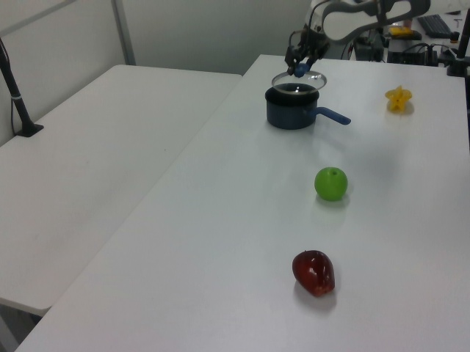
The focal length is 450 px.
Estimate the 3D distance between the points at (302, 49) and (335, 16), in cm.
23.1
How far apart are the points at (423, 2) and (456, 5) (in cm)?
6.8
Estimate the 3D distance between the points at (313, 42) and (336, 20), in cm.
19.5
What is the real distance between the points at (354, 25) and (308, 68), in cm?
34.6
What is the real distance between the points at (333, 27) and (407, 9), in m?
0.173
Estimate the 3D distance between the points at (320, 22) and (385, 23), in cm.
22.4
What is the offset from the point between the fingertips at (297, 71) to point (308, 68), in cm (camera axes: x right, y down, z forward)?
3.4, -0.9, 0.0
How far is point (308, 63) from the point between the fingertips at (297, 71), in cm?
4.1
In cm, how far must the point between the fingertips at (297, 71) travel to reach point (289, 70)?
4.6
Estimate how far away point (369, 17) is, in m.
1.014
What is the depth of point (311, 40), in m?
1.245
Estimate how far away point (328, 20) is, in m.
1.068
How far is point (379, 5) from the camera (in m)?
0.990
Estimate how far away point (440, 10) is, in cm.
95.6
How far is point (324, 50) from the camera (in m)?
1.338
